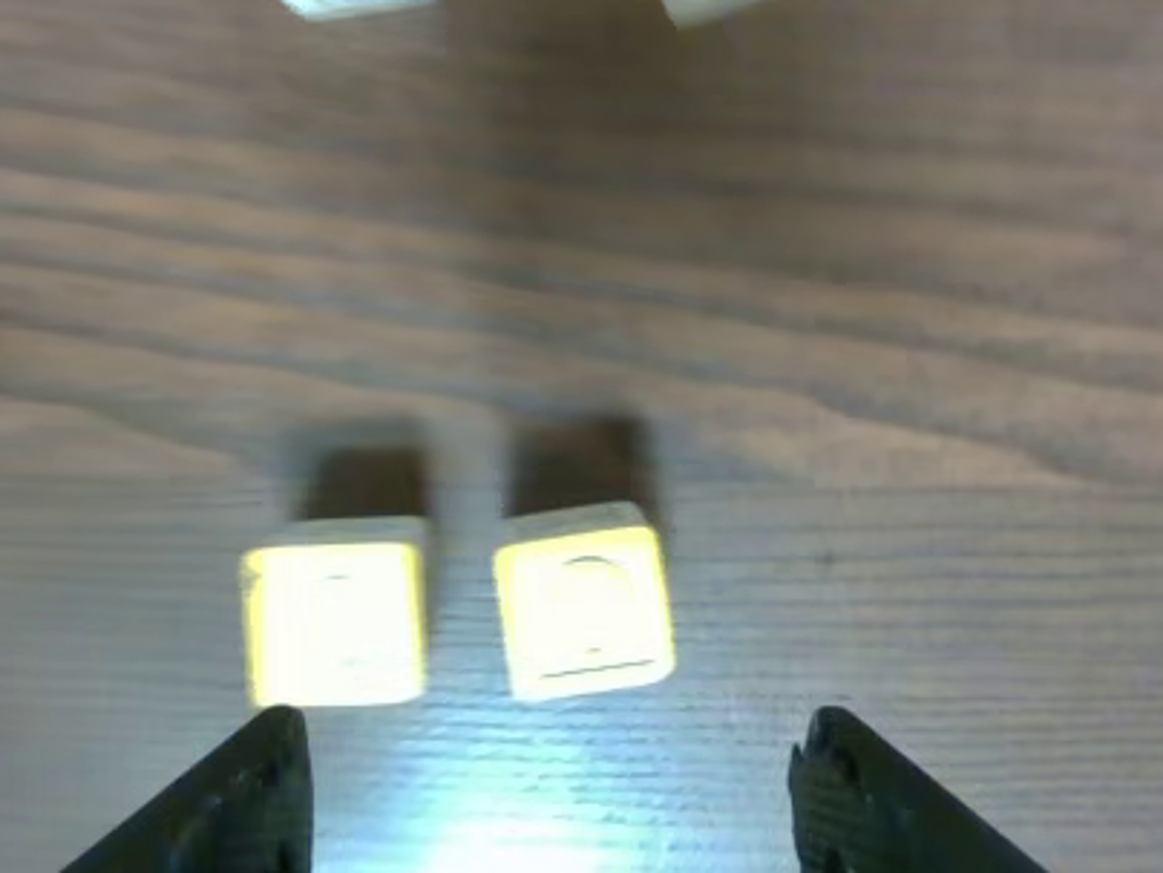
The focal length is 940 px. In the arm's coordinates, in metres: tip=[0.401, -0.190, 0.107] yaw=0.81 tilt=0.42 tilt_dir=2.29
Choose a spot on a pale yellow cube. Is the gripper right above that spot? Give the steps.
Pale yellow cube: pixel (580, 574)
Going straight down, the gripper lands at: (522, 596)
Error right in the picture ≈ 0.011 m
Error up in the picture ≈ 0.005 m
Picture right, in the arm's axes = (cos(yaw), sin(yaw)) = (cos(0.81), sin(0.81)) = (0.689, 0.724)
Picture up, in the arm's axes = (-sin(yaw), cos(yaw)) = (-0.724, 0.689)
Move = error right × picture right + error up × picture up = 0.011 × (0.689, 0.724) + 0.005 × (-0.724, 0.689) = (0.004, 0.011) m
Goal = tip + move = (0.401, -0.190) + (0.004, 0.011) = (0.405, -0.179) m
Distance to move = √(0.004² + 0.011²) = 0.012 m
Lined up (within 0.02 m)? 0.012 < 0.02, so yes
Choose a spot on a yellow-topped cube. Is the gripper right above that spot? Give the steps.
Yellow-topped cube: pixel (338, 577)
Going straight down, the gripper lands at: (522, 596)
Error right in the picture ≈ -0.034 m
Error up in the picture ≈ 0.004 m
Picture right, in the arm's axes = (cos(yaw), sin(yaw)) = (cos(0.81), sin(0.81)) = (0.689, 0.724)
Picture up, in the arm's axes = (-sin(yaw), cos(yaw)) = (-0.724, 0.689)
Move = error right × picture right + error up × picture up = -0.034 × (0.689, 0.724) + 0.004 × (-0.724, 0.689) = (-0.026, -0.022) m
Goal = tip + move = (0.401, -0.190) + (-0.026, -0.022) = (0.375, -0.212) m
Distance to move = √((-0.026)² + (-0.022)²) = 0.034 m
Lined up (within 0.02 m)? 0.034 ≥ 0.02, so no
